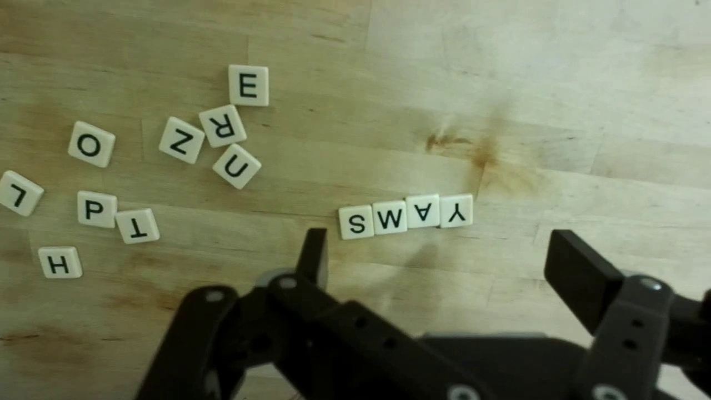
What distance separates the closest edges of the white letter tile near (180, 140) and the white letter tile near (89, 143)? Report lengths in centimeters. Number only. 2.2
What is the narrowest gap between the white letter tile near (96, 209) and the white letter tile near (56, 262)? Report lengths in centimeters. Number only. 1.8
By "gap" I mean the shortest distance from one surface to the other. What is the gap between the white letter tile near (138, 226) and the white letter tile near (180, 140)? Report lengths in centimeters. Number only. 3.5
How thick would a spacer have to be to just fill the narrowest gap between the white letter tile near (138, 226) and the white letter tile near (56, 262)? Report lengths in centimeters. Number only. 2.9
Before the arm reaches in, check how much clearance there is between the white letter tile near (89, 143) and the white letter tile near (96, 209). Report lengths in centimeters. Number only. 1.5
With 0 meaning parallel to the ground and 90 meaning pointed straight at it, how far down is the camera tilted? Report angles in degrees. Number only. 68
